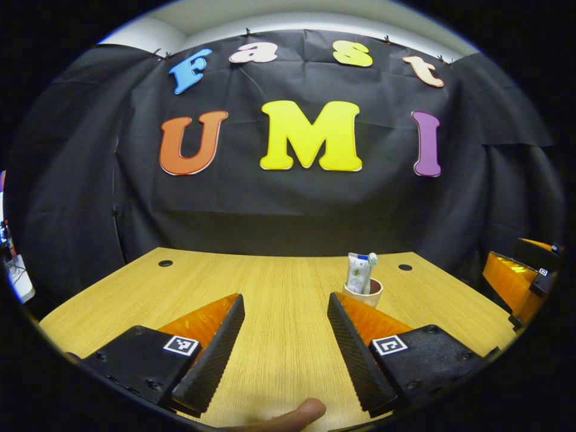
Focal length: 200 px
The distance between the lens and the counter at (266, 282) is 426mm.
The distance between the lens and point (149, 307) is 271mm.
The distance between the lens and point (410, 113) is 422mm.
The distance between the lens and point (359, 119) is 449mm.
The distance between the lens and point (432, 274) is 388mm.
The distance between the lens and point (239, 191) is 516mm.
